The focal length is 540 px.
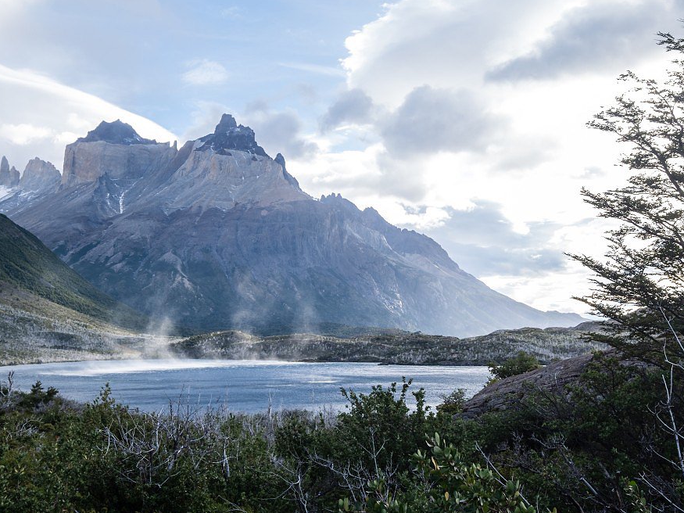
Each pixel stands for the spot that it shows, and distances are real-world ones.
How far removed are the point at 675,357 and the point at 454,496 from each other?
350 inches

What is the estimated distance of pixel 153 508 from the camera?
1248cm

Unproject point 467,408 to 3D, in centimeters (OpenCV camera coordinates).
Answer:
(468, 562, 1964)

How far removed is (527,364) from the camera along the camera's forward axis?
25.5 meters

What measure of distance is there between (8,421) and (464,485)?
76.6 ft

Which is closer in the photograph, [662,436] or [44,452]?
[662,436]

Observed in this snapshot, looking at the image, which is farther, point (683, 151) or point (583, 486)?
point (683, 151)

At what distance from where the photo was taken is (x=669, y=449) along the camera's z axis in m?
10.0

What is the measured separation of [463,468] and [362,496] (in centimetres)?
439

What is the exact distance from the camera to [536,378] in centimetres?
1937

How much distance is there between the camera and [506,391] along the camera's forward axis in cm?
1940

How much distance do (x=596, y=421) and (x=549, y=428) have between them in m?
2.16

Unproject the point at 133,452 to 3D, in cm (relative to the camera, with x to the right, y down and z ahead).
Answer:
(-461, 437, 1252)

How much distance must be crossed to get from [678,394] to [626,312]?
7.82 feet

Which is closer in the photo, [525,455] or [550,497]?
[550,497]

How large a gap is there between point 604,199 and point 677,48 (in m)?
4.81

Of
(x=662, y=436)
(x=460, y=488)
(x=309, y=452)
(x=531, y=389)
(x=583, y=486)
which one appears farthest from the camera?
(x=531, y=389)

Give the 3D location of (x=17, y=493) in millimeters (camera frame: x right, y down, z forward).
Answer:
(-5092, 3749, 9035)

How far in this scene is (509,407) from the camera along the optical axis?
16.6 meters

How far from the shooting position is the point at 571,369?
1885 centimetres

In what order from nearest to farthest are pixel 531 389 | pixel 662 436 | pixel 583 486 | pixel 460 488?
pixel 460 488, pixel 583 486, pixel 662 436, pixel 531 389

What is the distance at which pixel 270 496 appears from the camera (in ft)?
39.2

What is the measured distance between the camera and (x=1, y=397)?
102 ft
